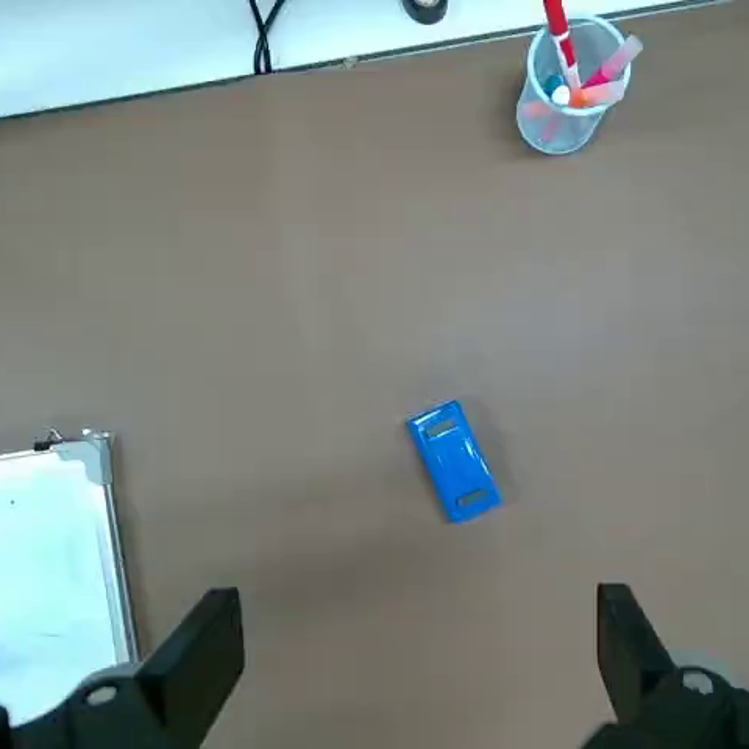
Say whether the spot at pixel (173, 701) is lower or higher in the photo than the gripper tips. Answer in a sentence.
In the photo, the spot at pixel (173, 701) appears lower than the gripper tips.

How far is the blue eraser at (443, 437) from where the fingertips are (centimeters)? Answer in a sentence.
The separation between the fingertips and the blue eraser at (443, 437) measures 40.8 cm.

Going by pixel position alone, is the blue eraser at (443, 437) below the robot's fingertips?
No.

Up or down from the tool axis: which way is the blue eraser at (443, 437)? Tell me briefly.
You'd move down.

